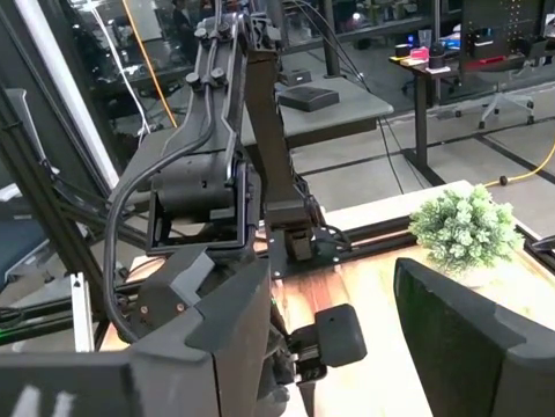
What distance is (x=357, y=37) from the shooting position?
3331 millimetres

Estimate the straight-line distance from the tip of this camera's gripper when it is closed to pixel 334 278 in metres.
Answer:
0.55

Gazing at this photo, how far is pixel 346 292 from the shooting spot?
0.60 metres

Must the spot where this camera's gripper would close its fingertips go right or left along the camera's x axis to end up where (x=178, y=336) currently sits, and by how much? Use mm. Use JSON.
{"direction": "left", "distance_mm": 34}

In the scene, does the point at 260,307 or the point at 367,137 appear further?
the point at 367,137

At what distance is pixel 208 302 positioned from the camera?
0.08 metres

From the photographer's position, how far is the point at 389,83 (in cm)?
354.7

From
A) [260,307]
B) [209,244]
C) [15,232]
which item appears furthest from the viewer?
[15,232]

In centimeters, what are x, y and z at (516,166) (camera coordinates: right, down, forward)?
(161.1, -28.4, 241.1)

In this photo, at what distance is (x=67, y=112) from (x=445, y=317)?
3.53 meters

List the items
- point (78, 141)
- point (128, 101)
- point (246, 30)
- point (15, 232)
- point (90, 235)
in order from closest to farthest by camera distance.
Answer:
1. point (246, 30)
2. point (90, 235)
3. point (15, 232)
4. point (78, 141)
5. point (128, 101)

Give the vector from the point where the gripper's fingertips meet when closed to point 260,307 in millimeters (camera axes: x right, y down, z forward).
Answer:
(-22, 5, -20)

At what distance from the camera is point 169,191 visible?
0.28 meters

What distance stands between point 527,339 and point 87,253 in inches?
25.83

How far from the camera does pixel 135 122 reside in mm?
3532

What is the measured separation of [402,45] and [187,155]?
271.2 cm

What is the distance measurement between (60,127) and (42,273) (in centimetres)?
153.8

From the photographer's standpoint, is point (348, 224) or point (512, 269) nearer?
point (512, 269)

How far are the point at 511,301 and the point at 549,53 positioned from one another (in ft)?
6.94

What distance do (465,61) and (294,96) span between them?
1354 mm

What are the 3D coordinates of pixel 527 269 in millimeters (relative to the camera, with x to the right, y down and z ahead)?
(388, 94, 552)

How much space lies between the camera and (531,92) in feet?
10.96

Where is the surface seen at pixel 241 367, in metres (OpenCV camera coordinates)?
(-0.007, 0.031, 0.073)

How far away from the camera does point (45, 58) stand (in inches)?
115.97

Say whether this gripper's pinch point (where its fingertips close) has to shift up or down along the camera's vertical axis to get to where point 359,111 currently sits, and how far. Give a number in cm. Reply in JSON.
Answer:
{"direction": "up", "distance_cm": 27.5}

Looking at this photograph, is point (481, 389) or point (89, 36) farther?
point (89, 36)

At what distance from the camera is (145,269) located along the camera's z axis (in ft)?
2.51
